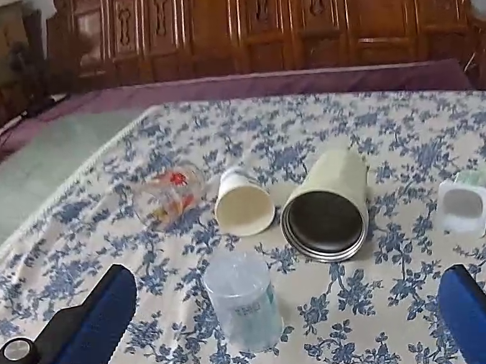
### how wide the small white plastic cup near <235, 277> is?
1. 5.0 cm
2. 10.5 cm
1

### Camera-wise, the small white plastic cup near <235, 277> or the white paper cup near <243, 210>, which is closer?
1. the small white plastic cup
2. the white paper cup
1

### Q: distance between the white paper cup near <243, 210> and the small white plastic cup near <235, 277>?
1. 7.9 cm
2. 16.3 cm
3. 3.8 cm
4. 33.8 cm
2

